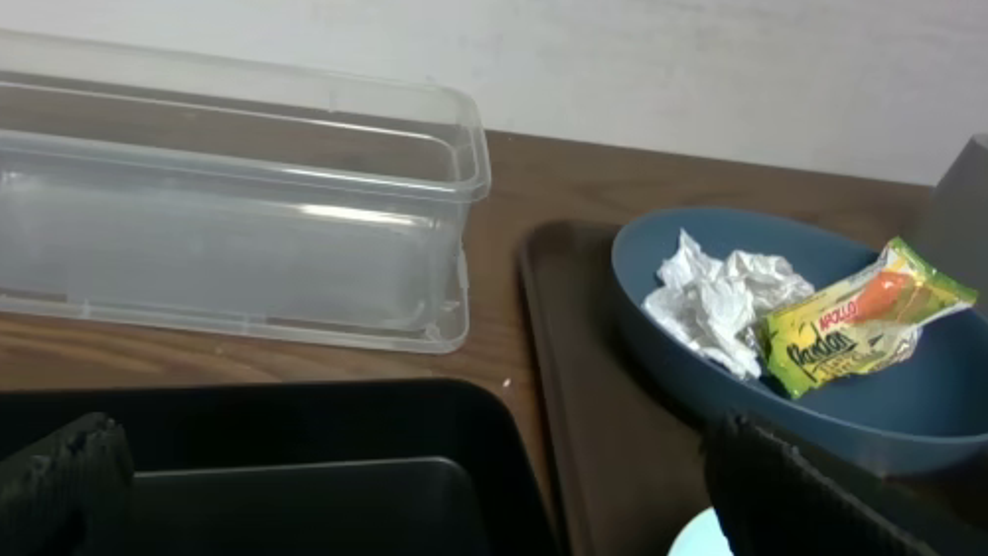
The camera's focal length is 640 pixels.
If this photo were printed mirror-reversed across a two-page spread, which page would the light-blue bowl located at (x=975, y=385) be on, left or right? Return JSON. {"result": "left"}
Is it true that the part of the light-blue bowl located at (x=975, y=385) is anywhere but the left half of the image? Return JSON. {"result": "yes"}
